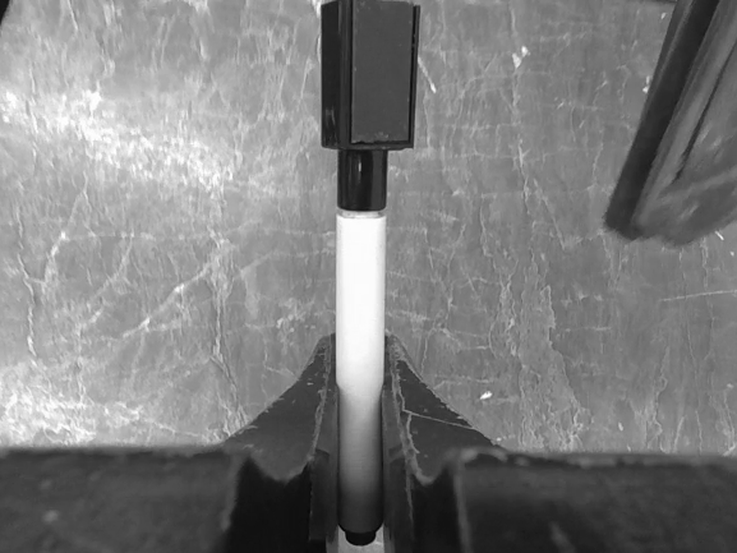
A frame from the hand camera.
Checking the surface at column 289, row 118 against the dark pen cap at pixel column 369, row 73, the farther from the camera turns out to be the surface at column 289, row 118.
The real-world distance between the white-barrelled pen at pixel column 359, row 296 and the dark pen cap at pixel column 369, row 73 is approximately 38mm.
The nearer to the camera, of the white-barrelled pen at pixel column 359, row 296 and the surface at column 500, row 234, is the white-barrelled pen at pixel column 359, row 296.
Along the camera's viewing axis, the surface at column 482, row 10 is 268mm out.
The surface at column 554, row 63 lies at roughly 278mm from the camera.
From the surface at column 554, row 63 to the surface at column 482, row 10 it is 45mm.
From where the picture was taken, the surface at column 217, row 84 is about 226mm away.
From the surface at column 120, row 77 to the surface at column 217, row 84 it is 37mm.
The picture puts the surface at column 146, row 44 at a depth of 219mm.
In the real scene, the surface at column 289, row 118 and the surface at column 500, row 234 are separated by 108mm, point to point.
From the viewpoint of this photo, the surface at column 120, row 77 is 215mm away.
